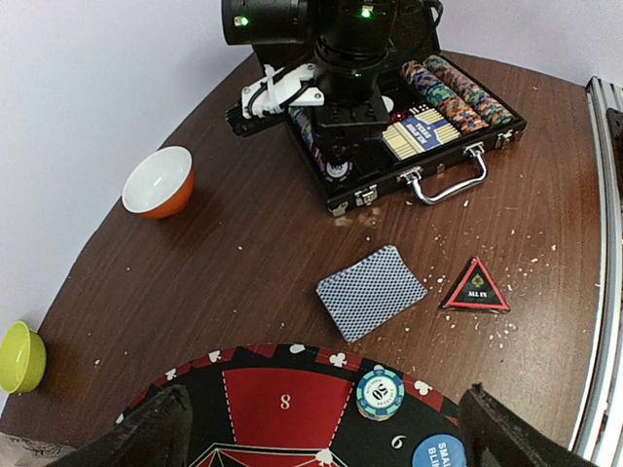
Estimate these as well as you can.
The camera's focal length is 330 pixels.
> how far in front of the tool tip is the orange bowl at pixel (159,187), along the approach
Report lengths in millimetres. Just the number.
373
> need to line up on the blue button, how much each way
Report lengths in millimetres. Just the number. Use signs: + is left and up.
-102, -172
> Checking alignment with the case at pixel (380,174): does the arm go left or right?
right
> From fingertips to the red-black triangle marker, what's the distance, in millimetres? Just the number.
250
> How far must I push the gripper forward so the fingertips line up with the case, in millimetres? Just the number.
291
